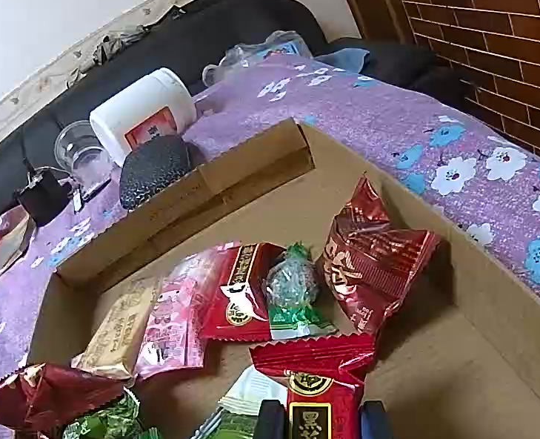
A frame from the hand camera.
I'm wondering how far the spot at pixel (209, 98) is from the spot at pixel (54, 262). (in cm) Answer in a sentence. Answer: As the crow flies, the spot at pixel (54, 262) to the spot at pixel (209, 98) is 30.8 cm.
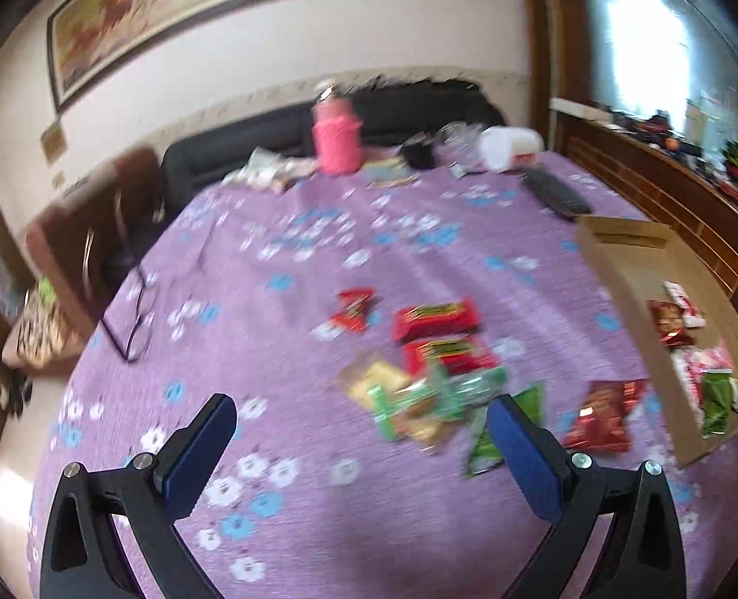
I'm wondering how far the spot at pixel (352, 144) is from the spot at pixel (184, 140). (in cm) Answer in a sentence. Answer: As the crow flies, the spot at pixel (184, 140) to the spot at pixel (352, 144) is 137.3 cm.
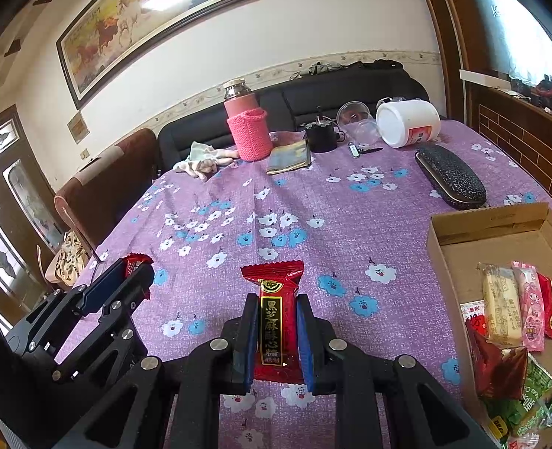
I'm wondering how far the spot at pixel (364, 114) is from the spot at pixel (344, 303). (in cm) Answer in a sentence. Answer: As the crow flies, the spot at pixel (344, 303) to the spot at pixel (364, 114) is 38.6 cm.
